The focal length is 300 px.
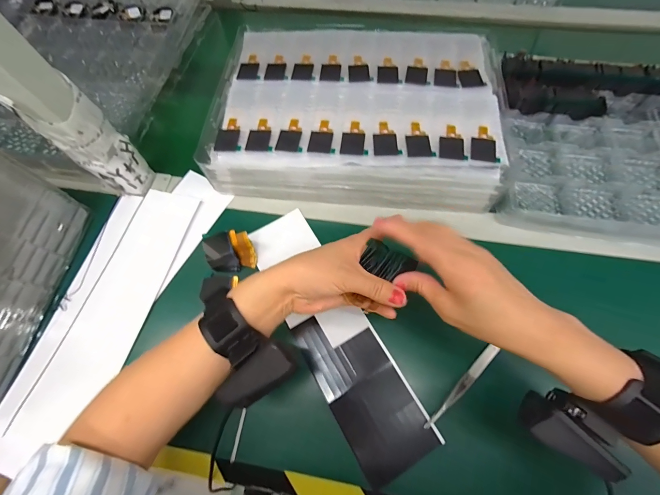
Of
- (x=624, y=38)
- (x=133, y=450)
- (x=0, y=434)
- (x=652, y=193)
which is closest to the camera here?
(x=133, y=450)

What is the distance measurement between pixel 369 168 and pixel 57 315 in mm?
419

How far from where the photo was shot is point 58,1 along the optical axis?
0.550 meters

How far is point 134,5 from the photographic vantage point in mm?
536

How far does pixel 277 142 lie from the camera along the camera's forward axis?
0.364 m

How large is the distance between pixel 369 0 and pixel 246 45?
0.299m

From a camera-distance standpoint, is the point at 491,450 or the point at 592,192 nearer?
the point at 491,450

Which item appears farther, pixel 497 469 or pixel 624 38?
pixel 624 38

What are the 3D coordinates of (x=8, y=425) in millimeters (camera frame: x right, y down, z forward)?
(-344, 191, 324)

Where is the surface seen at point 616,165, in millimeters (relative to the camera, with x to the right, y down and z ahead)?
(393, -113, 415)

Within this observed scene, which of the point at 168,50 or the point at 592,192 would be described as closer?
the point at 592,192

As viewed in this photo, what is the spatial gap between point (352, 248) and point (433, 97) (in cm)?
25.1

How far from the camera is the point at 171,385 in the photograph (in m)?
0.245

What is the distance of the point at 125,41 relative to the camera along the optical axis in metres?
0.514

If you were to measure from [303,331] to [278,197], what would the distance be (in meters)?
0.184

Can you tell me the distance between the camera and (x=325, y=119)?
377mm

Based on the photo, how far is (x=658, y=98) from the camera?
17.79 inches

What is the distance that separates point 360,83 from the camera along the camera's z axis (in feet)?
1.318

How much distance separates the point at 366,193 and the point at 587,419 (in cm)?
29.0

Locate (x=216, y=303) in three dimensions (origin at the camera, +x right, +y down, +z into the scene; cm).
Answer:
(-9.6, 4.8, 25.8)

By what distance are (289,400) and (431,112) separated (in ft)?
1.285

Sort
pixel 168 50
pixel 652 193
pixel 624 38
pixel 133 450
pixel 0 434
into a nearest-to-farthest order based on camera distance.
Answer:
1. pixel 133 450
2. pixel 0 434
3. pixel 652 193
4. pixel 168 50
5. pixel 624 38

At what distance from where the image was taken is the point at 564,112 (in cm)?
43.7
